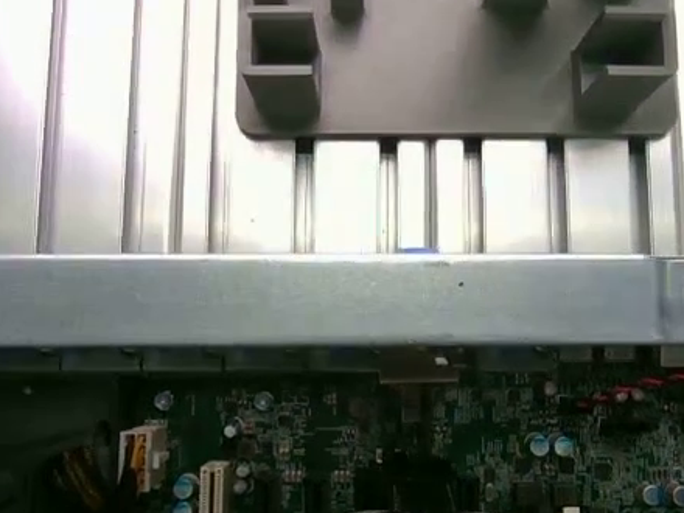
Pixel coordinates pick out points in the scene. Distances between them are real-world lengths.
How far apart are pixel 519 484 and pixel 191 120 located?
0.733ft

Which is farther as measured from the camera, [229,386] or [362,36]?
[362,36]

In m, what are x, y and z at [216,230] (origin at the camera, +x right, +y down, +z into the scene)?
(-0.058, -0.012, 0.291)

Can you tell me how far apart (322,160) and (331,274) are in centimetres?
19.0

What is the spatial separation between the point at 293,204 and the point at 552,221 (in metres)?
0.12

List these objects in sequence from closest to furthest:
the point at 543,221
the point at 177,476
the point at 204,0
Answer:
the point at 177,476
the point at 543,221
the point at 204,0

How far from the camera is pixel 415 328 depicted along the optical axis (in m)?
0.11

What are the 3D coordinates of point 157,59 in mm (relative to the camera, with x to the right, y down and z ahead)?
(-89, -96, 310)

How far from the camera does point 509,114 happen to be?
0.29 metres

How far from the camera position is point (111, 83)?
0.31 meters

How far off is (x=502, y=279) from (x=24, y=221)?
0.26 metres

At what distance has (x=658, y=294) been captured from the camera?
108mm

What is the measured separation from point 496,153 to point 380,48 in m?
0.07

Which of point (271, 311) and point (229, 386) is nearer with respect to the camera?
point (271, 311)

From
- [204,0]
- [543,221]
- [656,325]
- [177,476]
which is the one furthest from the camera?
[204,0]

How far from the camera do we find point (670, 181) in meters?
0.28

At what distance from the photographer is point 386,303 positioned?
0.361 ft

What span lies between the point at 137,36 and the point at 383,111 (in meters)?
0.13

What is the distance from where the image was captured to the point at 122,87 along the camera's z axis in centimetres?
30.5

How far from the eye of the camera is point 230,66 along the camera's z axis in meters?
0.31

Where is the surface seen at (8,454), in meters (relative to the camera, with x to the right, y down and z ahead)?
(-0.096, 0.058, 0.179)

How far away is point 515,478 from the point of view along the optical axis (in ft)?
0.80

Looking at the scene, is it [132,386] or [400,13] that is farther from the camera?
[400,13]
